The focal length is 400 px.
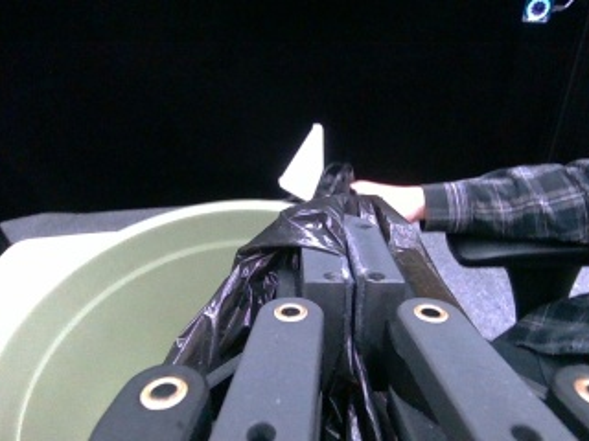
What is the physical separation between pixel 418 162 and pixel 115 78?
1085 mm

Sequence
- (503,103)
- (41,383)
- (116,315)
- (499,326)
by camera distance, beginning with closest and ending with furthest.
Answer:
(41,383) → (116,315) → (499,326) → (503,103)

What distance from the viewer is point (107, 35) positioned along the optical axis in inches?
48.92

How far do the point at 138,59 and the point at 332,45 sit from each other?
61.9cm

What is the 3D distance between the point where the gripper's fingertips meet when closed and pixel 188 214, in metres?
0.191

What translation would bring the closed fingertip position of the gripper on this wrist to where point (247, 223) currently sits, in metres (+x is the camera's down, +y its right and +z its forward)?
(-0.005, -0.045, 0.178)

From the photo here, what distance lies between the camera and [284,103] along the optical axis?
1.348 metres

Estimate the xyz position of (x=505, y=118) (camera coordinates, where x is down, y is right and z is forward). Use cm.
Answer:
(-34.9, 72.1, 134.7)

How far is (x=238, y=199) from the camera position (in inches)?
62.24

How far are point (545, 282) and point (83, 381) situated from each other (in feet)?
1.838

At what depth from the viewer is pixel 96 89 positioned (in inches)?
52.99

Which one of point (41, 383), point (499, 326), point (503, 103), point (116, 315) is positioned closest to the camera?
point (41, 383)

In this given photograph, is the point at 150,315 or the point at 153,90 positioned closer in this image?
the point at 150,315

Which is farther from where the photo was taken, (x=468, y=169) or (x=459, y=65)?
(x=468, y=169)

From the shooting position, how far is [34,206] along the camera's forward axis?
5.375 feet

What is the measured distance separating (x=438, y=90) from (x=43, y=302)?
4.357 feet

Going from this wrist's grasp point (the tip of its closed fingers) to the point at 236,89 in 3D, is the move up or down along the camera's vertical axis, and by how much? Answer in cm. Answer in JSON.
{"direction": "up", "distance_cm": 44.3}

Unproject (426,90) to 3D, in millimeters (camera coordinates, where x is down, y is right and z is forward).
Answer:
(-426, 433, 1303)

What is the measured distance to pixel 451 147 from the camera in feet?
4.639

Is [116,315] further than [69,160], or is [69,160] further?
[69,160]

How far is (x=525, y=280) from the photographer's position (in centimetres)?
54.6

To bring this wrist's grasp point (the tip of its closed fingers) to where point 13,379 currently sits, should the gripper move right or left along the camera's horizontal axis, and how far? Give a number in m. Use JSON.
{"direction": "left", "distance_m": 0.149}

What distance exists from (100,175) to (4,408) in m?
1.514

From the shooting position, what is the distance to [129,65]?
1296 mm

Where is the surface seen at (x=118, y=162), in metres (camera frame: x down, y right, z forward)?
(-0.218, -0.660, 1.510)

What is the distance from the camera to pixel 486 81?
4.208 ft

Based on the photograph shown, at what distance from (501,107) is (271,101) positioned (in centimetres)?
77.6
